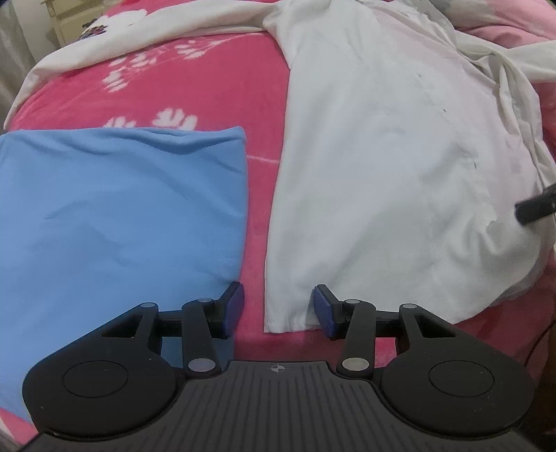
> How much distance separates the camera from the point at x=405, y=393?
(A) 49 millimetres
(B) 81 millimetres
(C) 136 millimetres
A
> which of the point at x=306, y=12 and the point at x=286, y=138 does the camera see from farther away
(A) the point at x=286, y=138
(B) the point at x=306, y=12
B
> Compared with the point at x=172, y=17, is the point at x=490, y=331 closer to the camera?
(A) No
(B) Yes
B
